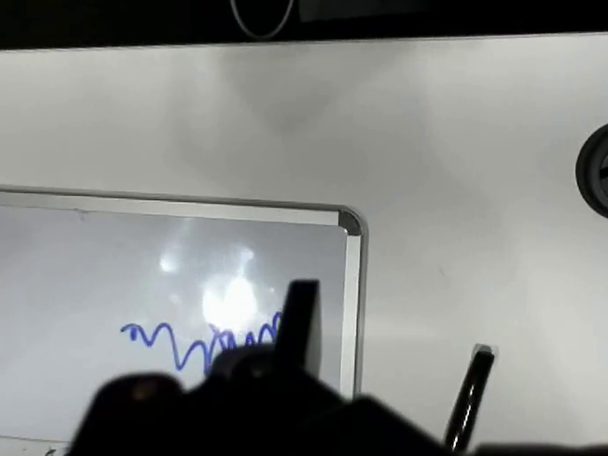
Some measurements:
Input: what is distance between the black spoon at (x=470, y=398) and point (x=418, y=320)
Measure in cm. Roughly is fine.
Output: 8
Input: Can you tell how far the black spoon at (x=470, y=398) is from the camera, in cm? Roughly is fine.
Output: 53
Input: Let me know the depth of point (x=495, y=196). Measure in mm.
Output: 513
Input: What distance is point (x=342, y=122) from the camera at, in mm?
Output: 528
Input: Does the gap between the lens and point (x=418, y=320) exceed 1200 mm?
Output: no
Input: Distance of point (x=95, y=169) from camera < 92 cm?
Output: yes
